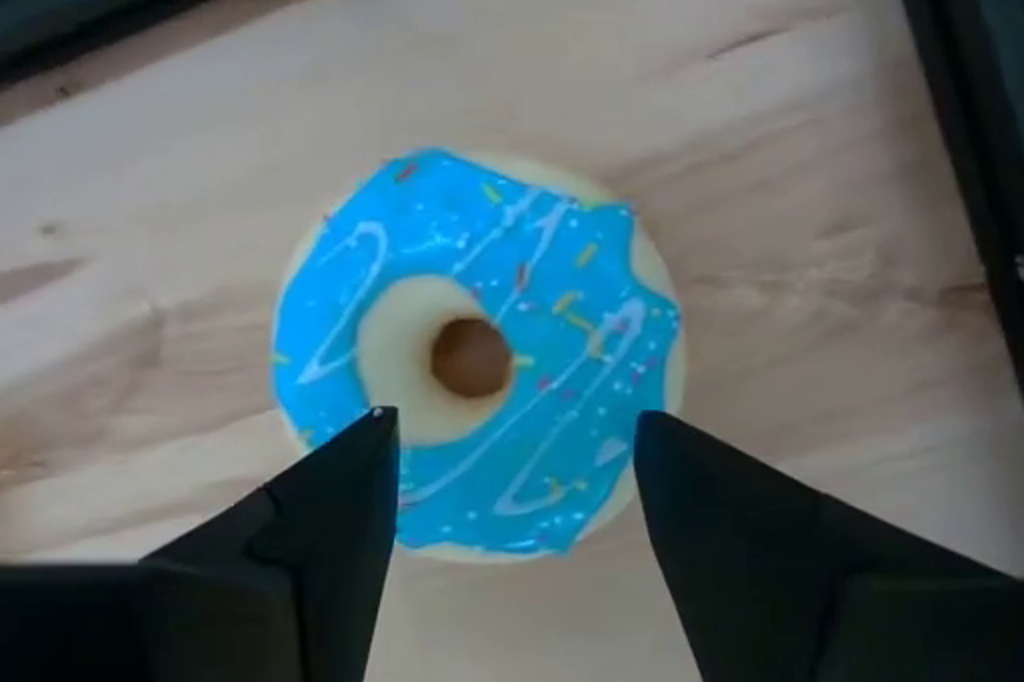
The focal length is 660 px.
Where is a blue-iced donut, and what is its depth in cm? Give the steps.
Pixel: (479, 353)
Endpoints: (417, 547), (533, 181)
Size in pixels = sqrt((533 - 417)**2 + (547 - 181)**2) = 384 px
Physical size ~ 7.3 cm
Distance from the camera = focal length * physical size / size in pixels = 660 * 7.3 / 384 = 12.5 cm
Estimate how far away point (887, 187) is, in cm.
14.0
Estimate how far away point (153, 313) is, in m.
0.165
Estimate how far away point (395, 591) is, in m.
0.161
